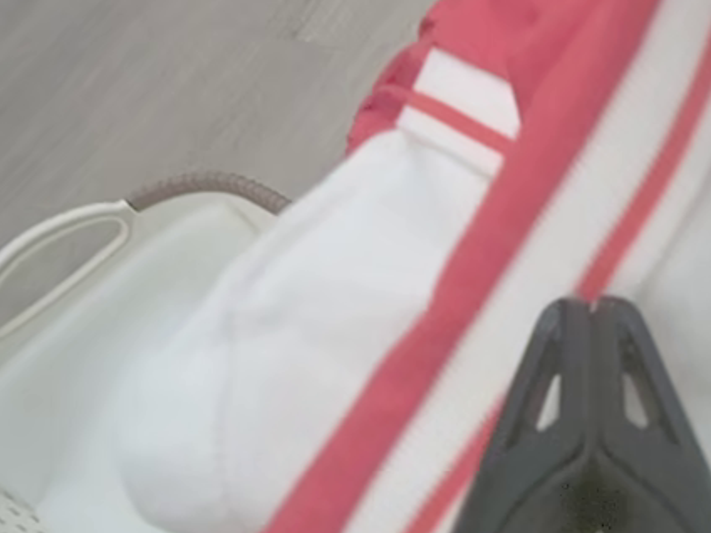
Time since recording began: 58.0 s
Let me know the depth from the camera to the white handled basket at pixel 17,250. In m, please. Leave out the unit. 0.536
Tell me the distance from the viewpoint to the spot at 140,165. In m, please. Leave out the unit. 0.824
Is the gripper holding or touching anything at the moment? The gripper's tips are at the red and white striped fabric, but it isn't clear whether they are gripping it.
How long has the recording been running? 58.0 seconds
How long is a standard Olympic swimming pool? An Olympic swimming pool is 50 metres long.
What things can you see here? I can see red and white striped fabric, a pale container with a handle, a grey floor and a dark gripper.
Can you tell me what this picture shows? A dark gripper reaches toward white fabric with red stripes, beside a pale container with a handle on a grey floor.
